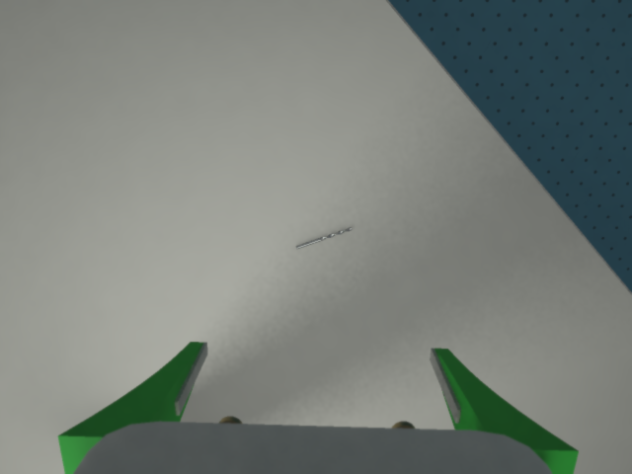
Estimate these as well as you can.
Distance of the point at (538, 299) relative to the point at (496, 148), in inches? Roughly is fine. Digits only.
6
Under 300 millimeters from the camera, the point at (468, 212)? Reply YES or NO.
NO
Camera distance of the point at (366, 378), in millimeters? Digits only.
472
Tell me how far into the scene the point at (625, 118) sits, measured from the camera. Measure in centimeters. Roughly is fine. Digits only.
102
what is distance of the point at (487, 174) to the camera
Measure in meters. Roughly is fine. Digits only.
0.40
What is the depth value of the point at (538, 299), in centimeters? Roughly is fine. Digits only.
44
